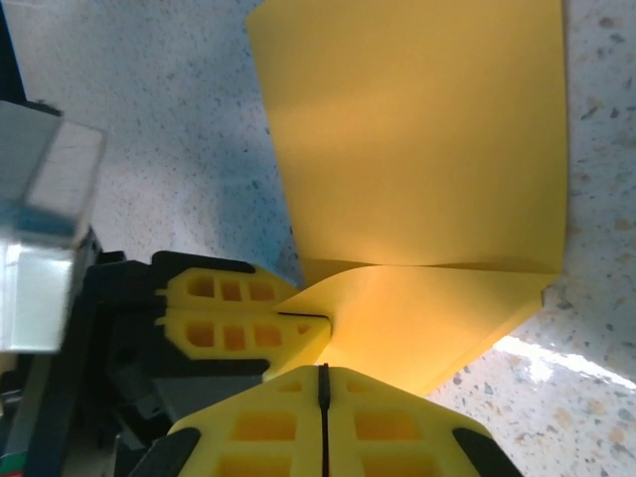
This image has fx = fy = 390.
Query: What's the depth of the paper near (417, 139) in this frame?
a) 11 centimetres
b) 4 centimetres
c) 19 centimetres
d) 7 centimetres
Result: a)
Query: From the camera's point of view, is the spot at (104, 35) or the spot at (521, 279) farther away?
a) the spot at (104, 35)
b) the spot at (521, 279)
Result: a)
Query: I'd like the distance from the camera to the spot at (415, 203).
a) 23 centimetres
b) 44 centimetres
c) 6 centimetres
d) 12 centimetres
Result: d)
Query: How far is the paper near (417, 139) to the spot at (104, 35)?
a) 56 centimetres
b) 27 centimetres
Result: b)
